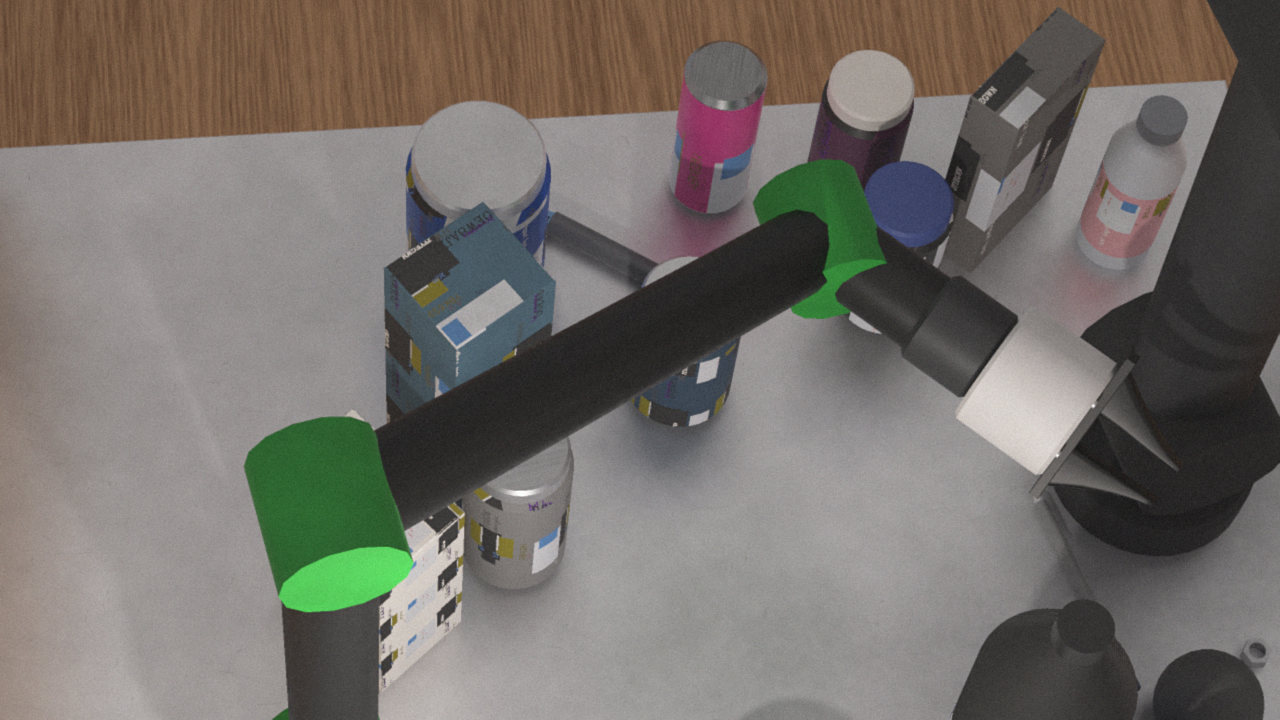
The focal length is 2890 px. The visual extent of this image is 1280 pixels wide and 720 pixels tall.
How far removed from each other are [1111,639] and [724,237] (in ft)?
1.783

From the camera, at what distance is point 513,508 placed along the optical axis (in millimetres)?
1690

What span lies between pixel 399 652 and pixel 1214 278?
0.528 metres

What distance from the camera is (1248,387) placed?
170.4 centimetres

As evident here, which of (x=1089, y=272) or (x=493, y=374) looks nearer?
(x=493, y=374)

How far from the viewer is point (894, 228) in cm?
178.9

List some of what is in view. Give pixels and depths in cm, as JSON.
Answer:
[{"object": "bottle", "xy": [1134, 185], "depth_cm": 184.5}, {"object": "jar", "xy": [521, 520], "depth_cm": 170.0}]

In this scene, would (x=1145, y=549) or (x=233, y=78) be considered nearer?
(x=1145, y=549)

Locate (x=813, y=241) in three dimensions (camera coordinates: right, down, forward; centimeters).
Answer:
(9.3, -6.3, 154.8)

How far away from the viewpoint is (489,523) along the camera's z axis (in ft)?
5.621

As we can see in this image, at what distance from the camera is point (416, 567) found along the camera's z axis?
164.3cm

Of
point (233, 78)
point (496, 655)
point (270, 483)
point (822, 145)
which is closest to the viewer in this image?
point (270, 483)

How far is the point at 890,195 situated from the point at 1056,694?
0.418 metres

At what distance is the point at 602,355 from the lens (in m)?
1.404

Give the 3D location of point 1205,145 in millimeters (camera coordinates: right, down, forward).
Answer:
(389, -147, 1987)

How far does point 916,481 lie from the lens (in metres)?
1.848

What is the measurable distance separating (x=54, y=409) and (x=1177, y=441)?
700 mm

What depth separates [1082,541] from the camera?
72.29 inches
